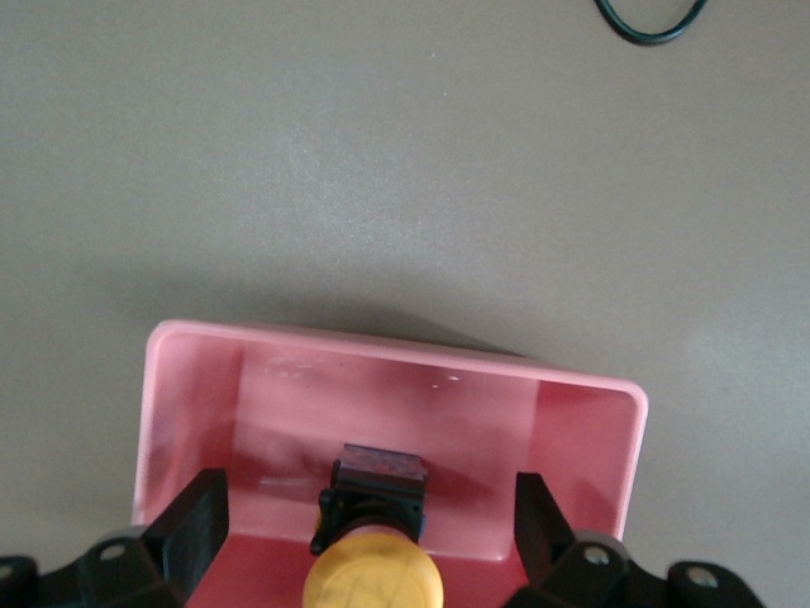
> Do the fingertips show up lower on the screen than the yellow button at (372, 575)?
No.
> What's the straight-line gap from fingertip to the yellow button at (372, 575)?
3.7 cm.
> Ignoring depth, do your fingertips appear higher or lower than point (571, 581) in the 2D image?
Higher.
